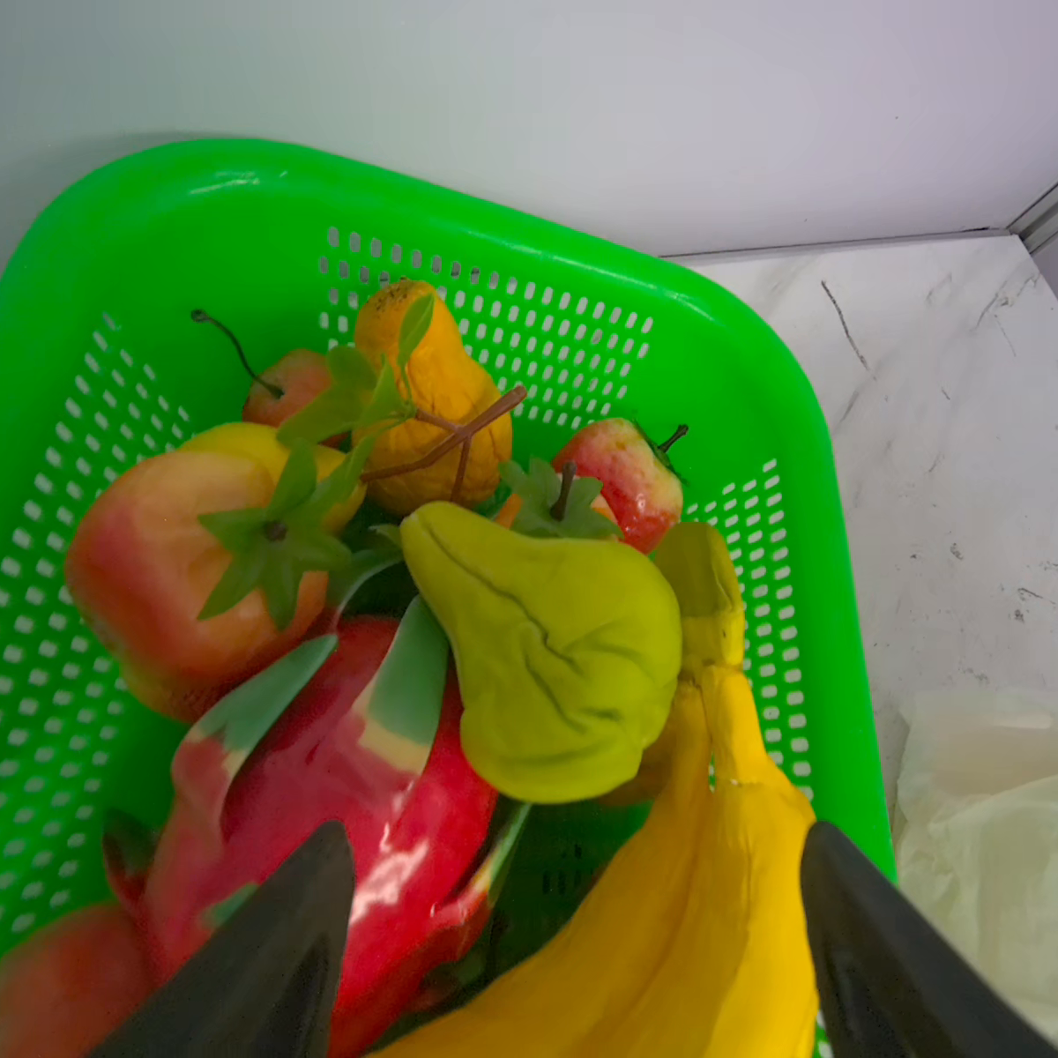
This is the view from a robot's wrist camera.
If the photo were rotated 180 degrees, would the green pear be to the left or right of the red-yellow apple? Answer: Left.
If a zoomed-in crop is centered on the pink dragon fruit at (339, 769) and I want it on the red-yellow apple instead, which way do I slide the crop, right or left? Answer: Left.
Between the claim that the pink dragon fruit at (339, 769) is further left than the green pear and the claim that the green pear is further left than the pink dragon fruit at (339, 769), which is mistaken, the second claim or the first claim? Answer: The second claim.
